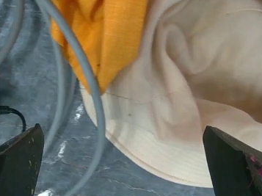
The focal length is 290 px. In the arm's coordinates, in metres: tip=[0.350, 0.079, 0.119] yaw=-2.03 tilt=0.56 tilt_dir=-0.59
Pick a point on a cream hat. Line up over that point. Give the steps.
Cream hat: at (238, 65)
Going straight down, the gripper lands at: (115, 88)
Gap right in the picture ≈ 0.104 m
Gap up in the picture ≈ 0.016 m
Picture right, in the arm's axes = (cos(yaw), sin(yaw)) = (cos(-2.03), sin(-2.03)) = (-0.443, -0.896)
Picture up, in the arm's axes = (-sin(yaw), cos(yaw)) = (0.896, -0.443)
Move = gap right × picture right + gap up × picture up = 0.104 × (-0.443, -0.896) + 0.016 × (0.896, -0.443) = (-0.032, -0.100) m
New position = tip + move = (0.350, 0.079) + (-0.032, -0.100) = (0.318, -0.021) m
Length of the move = √((-0.032)² + (-0.100)²) = 0.105 m
Lined up already (within 0.02 m)? 0.105 ≥ 0.02, so no
